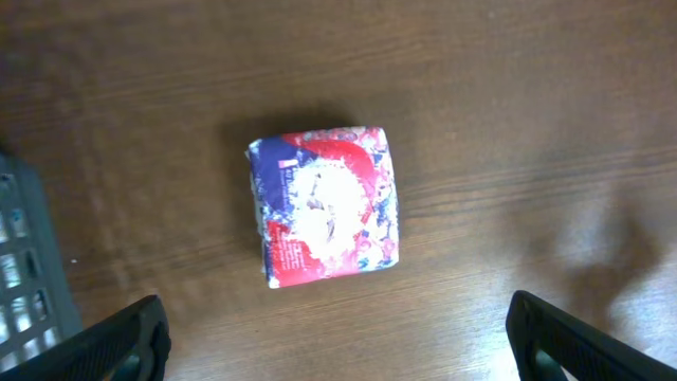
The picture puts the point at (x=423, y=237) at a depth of 36.5cm.
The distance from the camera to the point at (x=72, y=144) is 34.4cm.
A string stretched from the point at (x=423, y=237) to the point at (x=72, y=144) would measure 37.4cm.
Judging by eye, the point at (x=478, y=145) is 36.4cm from the camera.
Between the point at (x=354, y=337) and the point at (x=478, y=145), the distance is 24.3cm.
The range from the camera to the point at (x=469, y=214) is 36.6cm.
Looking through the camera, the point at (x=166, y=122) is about 34.8cm away.
